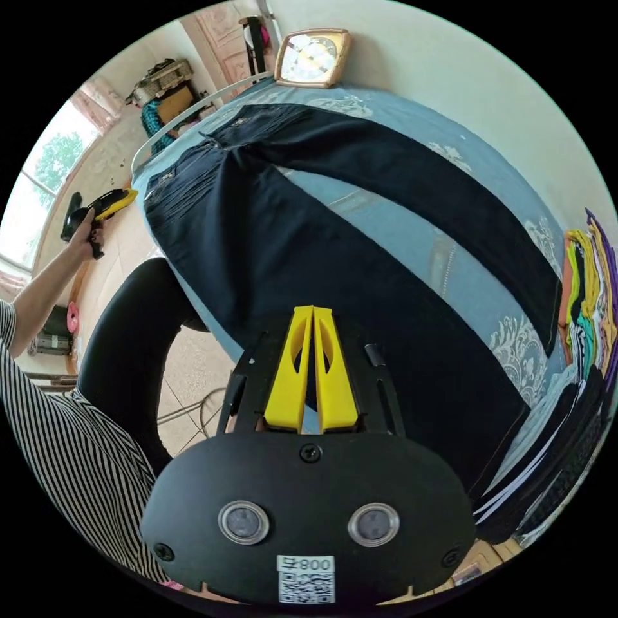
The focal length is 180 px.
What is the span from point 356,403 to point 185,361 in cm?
104.1

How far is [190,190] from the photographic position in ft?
0.92

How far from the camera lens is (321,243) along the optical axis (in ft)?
0.77

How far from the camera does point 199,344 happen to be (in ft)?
2.66

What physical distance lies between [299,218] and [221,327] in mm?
192

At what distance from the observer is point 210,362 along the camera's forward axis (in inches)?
31.01

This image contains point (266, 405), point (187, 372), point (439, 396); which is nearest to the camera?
point (266, 405)

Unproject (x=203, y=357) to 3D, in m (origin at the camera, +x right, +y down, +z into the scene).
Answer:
(-0.546, 0.209, 0.796)

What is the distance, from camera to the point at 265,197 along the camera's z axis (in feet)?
0.83

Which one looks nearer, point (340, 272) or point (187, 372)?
point (340, 272)

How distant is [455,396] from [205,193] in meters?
0.55

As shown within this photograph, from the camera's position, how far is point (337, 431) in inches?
2.31

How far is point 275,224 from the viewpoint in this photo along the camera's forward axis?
0.24 m

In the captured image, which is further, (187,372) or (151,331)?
(187,372)

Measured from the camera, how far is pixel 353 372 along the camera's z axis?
7.6 centimetres

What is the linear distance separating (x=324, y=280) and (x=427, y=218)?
7.76 inches

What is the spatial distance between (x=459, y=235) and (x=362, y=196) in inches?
6.71

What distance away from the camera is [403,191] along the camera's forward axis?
235 mm

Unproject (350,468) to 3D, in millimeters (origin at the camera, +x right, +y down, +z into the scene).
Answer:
(11, 44, 41)

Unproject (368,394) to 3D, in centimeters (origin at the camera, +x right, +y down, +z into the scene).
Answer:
(2.3, 3.2, 6.7)

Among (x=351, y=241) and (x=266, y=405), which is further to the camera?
(x=351, y=241)

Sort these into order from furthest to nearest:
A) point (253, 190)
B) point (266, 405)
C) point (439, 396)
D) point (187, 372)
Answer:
point (187, 372), point (253, 190), point (439, 396), point (266, 405)

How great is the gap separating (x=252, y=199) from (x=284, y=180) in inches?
2.58
